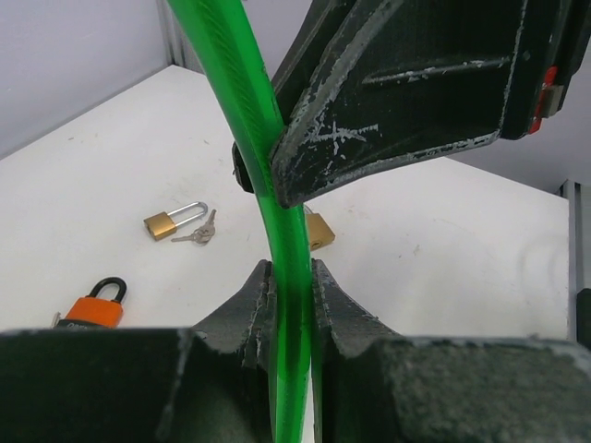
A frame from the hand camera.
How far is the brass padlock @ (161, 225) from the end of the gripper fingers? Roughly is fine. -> 301 mm
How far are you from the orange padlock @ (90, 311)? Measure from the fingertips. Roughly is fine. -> 262 mm
